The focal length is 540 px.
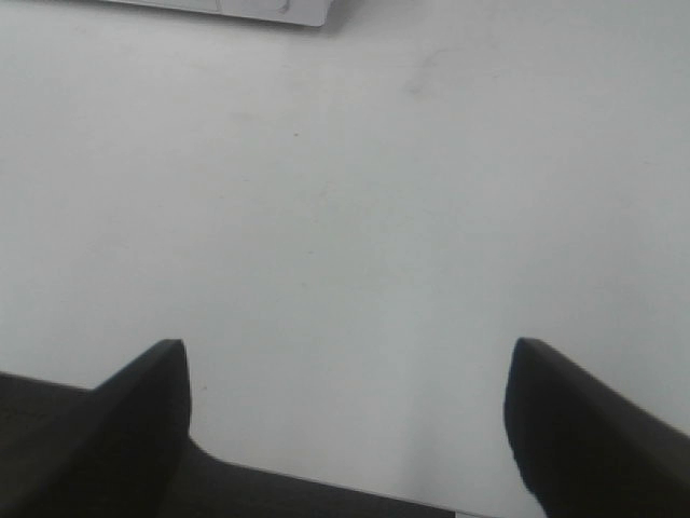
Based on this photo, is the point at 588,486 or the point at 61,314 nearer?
the point at 588,486

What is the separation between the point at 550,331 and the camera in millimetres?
330

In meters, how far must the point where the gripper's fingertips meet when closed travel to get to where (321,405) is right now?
0.205

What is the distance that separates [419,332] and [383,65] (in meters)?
0.231

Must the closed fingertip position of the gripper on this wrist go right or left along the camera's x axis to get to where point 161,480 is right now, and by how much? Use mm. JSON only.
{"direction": "left", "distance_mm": 36}

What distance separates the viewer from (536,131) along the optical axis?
1.329ft

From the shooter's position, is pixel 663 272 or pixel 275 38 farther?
pixel 275 38

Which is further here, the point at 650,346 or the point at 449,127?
the point at 449,127

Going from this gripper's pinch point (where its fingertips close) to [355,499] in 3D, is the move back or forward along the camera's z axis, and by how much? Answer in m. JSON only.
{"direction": "forward", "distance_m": 0.170}

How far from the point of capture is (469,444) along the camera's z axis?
0.984 ft

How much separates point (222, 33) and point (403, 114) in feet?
0.588

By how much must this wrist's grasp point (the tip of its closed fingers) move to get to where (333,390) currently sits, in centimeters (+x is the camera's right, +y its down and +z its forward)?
(-0.7, 5.9, 19.8)

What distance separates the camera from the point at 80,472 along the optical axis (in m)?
0.074

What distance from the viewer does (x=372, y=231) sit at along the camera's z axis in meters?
0.369

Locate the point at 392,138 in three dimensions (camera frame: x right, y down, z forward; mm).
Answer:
(36, -75, 407)

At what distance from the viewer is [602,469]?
8.3 centimetres

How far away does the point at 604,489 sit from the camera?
0.269 ft

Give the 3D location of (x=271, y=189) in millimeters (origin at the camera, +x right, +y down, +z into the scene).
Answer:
(-54, -35, 389)

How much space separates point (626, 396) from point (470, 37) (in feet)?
0.990

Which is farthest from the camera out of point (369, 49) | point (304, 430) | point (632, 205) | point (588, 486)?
point (369, 49)

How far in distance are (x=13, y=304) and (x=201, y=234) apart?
127mm

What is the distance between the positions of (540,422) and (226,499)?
0.786ft

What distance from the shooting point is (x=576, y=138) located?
15.77 inches

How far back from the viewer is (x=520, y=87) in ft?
1.400

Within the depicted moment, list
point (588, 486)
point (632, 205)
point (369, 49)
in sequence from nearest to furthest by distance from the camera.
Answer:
1. point (588, 486)
2. point (632, 205)
3. point (369, 49)

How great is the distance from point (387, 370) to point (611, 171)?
217 millimetres

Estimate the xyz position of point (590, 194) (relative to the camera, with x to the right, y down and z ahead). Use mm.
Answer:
(170, -30, 376)
